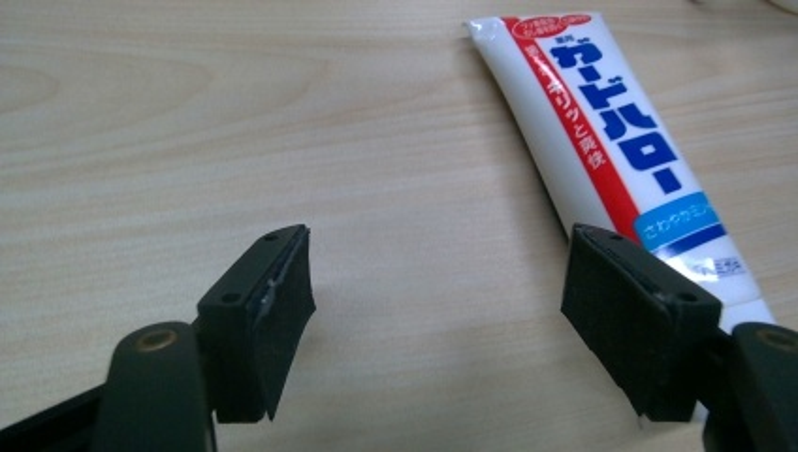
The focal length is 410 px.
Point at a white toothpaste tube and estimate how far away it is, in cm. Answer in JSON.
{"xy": [622, 183], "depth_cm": 12.0}
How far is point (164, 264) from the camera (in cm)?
12.6
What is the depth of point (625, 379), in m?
0.078
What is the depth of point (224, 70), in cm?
15.1
